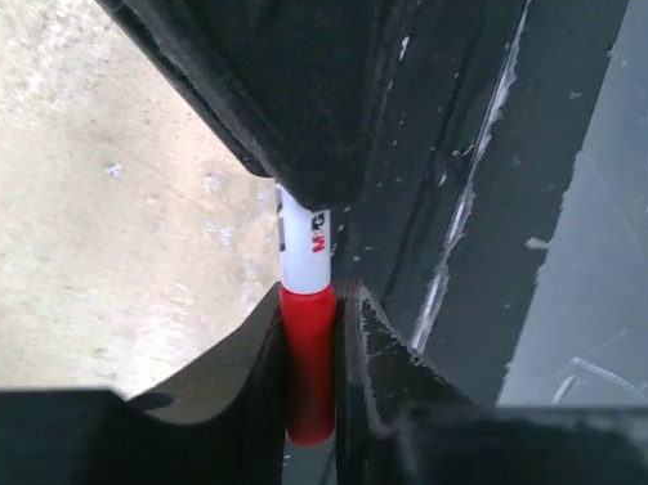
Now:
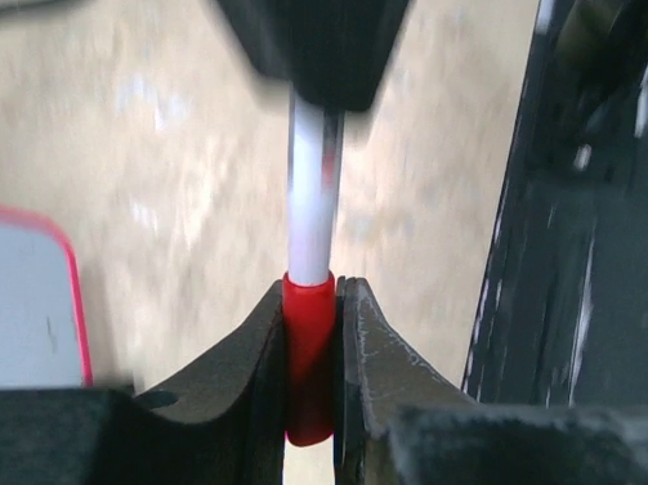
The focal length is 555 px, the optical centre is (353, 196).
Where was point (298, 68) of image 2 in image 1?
moved
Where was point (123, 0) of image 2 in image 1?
out of view
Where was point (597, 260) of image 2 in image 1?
[533, 14]
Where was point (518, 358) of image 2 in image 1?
[415, 127]
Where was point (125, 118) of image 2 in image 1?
out of view
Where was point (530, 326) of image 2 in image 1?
[435, 89]
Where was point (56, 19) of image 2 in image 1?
out of view
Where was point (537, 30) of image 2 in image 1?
out of view
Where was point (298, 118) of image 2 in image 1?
moved
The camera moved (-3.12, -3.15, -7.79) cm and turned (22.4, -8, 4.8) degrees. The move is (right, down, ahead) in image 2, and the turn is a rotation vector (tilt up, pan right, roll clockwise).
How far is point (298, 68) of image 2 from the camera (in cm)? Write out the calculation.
Match in image 1: it moved, so can't triangulate
Depth by eye ≈ 8.4 cm
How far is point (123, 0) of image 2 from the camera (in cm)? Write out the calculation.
Match in image 1: out of view, so can't triangulate
Depth by eye ≈ 44.7 cm
